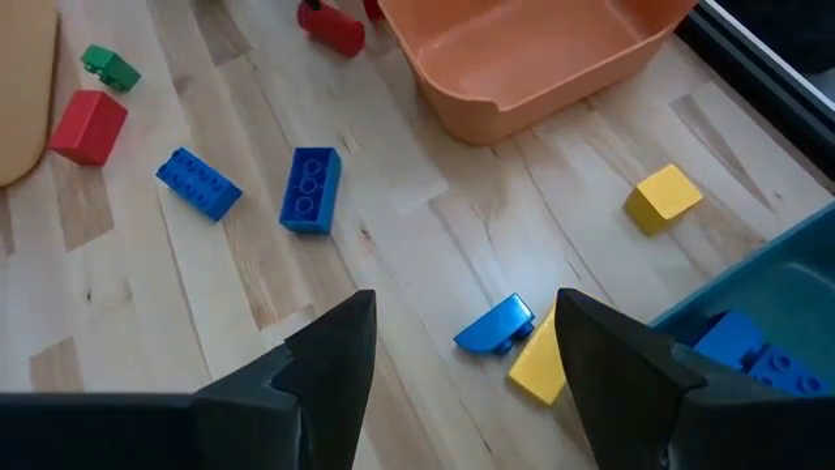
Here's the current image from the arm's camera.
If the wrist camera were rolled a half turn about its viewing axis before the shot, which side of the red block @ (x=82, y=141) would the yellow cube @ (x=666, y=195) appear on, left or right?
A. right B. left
B.
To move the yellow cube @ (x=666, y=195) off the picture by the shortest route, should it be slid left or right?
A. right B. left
A.
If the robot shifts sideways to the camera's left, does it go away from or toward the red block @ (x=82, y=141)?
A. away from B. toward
B.
